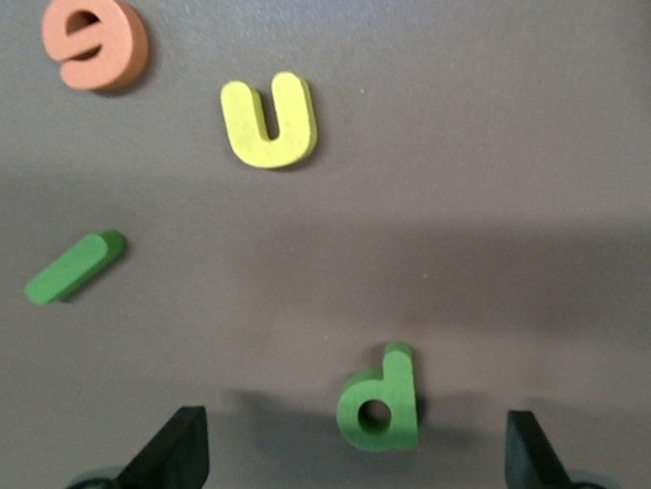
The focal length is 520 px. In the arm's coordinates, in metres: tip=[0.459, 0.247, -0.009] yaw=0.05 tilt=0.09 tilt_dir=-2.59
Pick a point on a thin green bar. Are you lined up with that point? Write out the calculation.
Thin green bar: at (94, 253)
Spot straight below the gripper: (361, 424)
Offset right in the picture ≈ -0.078 m
Offset up in the picture ≈ 0.057 m
Picture right, in the arm's axes = (cos(yaw), sin(yaw)) = (cos(0.05), sin(0.05)) = (0.999, 0.050)
Picture up, in the arm's axes = (-sin(yaw), cos(yaw)) = (-0.050, 0.999)
Move = offset right * picture right + offset up * picture up = -0.078 * (0.999, 0.050) + 0.057 * (-0.050, 0.999) = (-0.081, 0.053) m
Target = tip + move = (0.459, 0.247) + (-0.081, 0.053) = (0.378, 0.300) m
Length of the move = sqrt((-0.081)^2 + 0.053^2) = 0.097 m
Lined up (within 0.02 m)? 0.097 >= 0.02, so no
